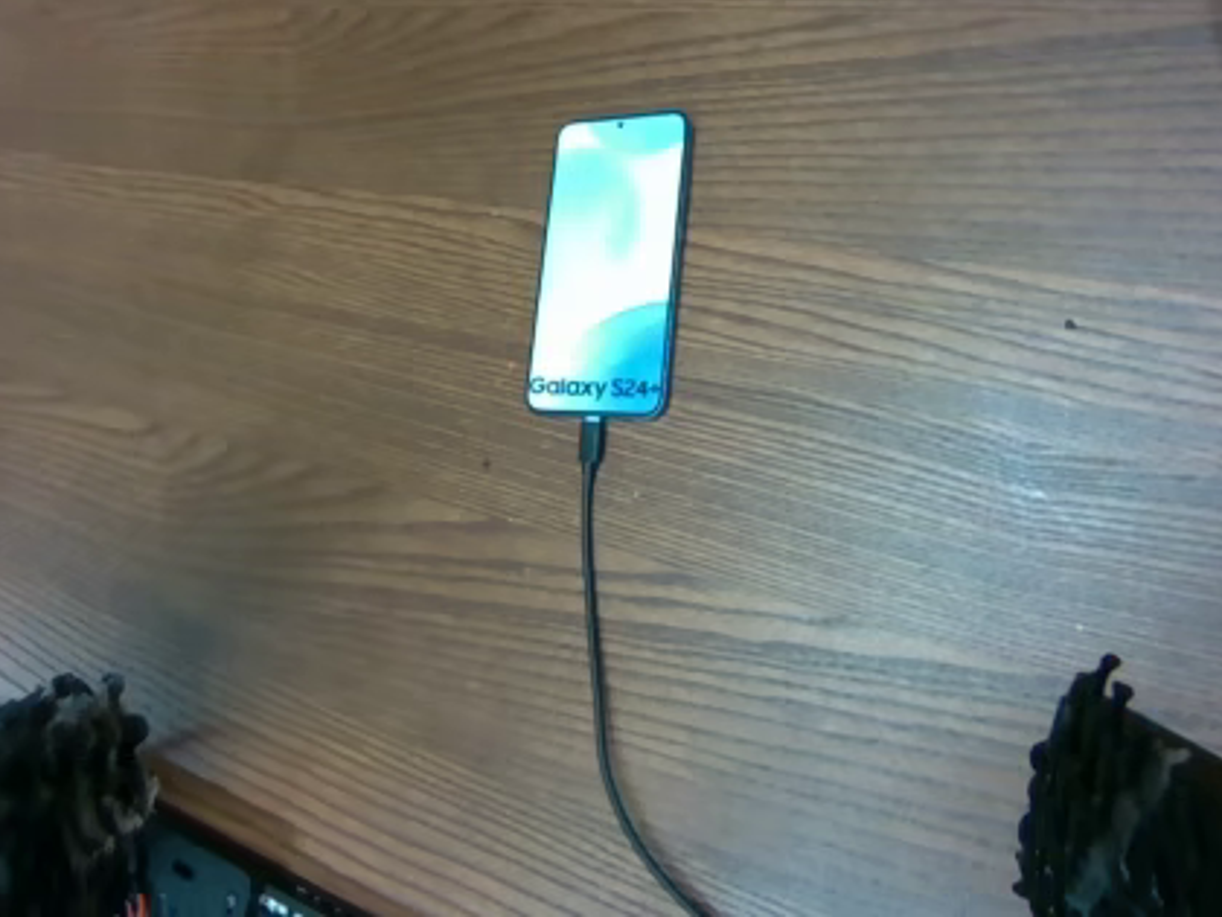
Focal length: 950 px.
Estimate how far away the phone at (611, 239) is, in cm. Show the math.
Physical span ~ 15.6 cm
Edge pixels: (596, 414), (623, 118)
Span in the image = sqrt((623 - 596)**2 + (414 - 118)**2) = 297 px
Distance = focal length * physical span / span in the image = 950 * 15.6 / 297 = 49.9 cm
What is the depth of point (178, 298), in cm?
61.4
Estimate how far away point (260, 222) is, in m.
0.597
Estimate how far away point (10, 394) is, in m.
0.665
